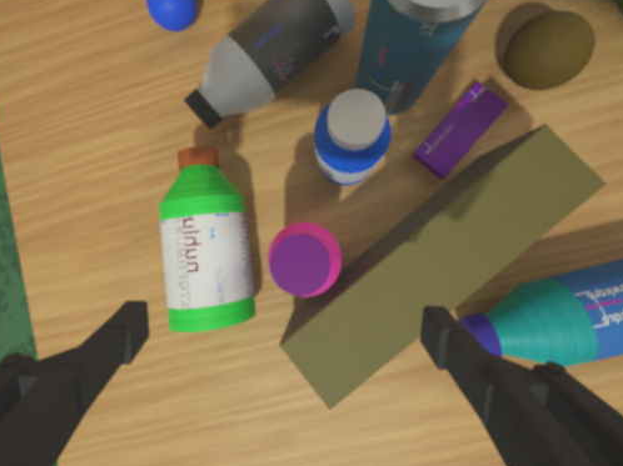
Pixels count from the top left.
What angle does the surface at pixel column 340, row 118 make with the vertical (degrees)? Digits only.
90
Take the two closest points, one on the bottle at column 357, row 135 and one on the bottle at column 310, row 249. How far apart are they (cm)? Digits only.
4
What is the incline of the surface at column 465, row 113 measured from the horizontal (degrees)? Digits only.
0
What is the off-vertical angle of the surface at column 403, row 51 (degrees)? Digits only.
0
